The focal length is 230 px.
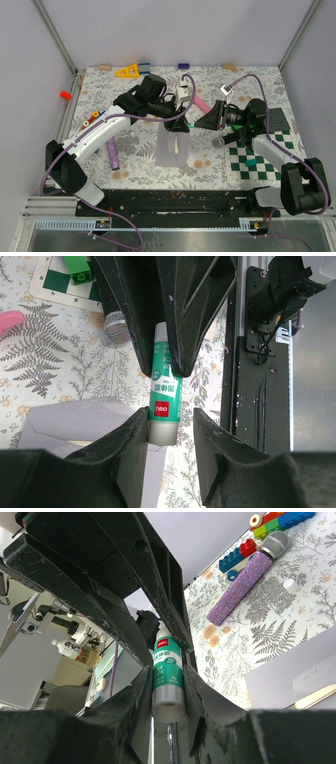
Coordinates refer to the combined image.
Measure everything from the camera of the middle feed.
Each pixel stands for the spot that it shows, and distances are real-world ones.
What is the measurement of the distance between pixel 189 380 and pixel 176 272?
12.25 inches

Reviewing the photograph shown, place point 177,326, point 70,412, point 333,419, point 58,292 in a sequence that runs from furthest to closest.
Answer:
point 333,419, point 58,292, point 70,412, point 177,326

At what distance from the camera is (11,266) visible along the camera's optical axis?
0.380 metres

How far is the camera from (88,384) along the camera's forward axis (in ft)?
1.219

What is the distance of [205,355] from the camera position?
43.3cm

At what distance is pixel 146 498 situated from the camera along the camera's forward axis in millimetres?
357

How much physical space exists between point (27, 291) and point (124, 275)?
1.113 feet

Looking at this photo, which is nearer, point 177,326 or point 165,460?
point 177,326

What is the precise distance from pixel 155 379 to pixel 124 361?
0.886ft

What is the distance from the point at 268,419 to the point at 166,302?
39.0cm

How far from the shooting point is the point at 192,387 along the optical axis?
41.4cm

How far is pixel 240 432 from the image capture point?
1.366 ft

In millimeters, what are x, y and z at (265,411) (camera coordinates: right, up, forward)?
(190, -58, 436)

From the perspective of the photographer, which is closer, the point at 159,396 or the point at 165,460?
the point at 159,396

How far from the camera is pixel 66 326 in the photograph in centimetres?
38.2

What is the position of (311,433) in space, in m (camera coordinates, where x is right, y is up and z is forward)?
(0.295, -0.105, 0.452)

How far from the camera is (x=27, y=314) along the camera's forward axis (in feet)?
1.219
